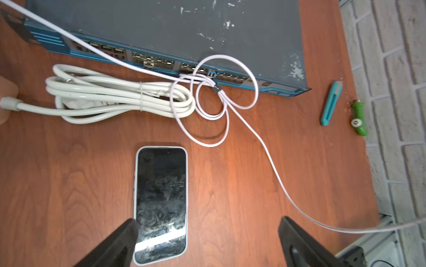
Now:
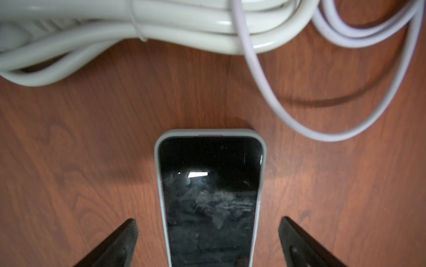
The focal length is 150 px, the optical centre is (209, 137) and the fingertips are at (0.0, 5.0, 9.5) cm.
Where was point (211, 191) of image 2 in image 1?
[163, 176]
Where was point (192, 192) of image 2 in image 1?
[153, 177]
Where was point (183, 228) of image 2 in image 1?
[146, 202]
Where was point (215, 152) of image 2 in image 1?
[165, 155]
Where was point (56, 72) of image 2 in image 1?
[96, 118]
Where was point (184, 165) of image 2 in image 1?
[150, 162]
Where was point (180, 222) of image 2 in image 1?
[145, 198]
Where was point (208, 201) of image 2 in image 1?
[162, 182]
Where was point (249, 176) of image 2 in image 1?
[181, 167]
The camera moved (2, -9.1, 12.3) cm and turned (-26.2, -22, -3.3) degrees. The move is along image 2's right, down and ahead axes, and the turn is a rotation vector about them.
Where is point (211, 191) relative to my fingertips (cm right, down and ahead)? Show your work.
Match in image 1: (163, 176)
Lens distortion: small
Corrected for the turn = (163, 176) rotated by (26.2, 22, 3.3) degrees = (223, 104)
Parallax in y = 104 - 191 = -87 px
Pixels from centre = 104 - 137 = -33 px
Depth = (focal length · move down - pixels from centre · move ahead) / parallax = (150 · (-9.1) - (-33) · 12.3) / (-87) = (-1365 - (-405.9)) / (-87) = -959.1 / (-87) = 11.0 cm
Right of the camera ≈ 0.1 cm
Down from the camera ≈ 3.7 cm
Offset = (right, down, depth) - fingertips = (0.1, 3.7, 11.0) - (0.0, 5.0, 9.5) = (0.1, -1.3, 1.5) cm
If I closed now, would that point be between the fingertips? no
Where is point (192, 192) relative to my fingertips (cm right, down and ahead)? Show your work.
Match in image 1: (153, 177)
Lens distortion: small
Corrected for the turn = (153, 177) rotated by (26.2, 22, 3.3) degrees = (214, 105)
Parallax in y = 105 - 192 = -87 px
Pixels from centre = 105 - 137 = -32 px
Depth = (focal length · move down - pixels from centre · move ahead) / parallax = (150 · (-9.1) - (-32) · 12.3) / (-87) = (-1365 - (-393.6)) / (-87) = -971.4 / (-87) = 11.2 cm
Right of the camera ≈ -1.2 cm
Down from the camera ≈ 3.8 cm
Offset = (right, down, depth) - fingertips = (-1.2, 3.8, 11.2) - (0.0, 5.0, 9.5) = (-1.2, -1.2, 1.7) cm
If I closed now, would that point be between the fingertips? no
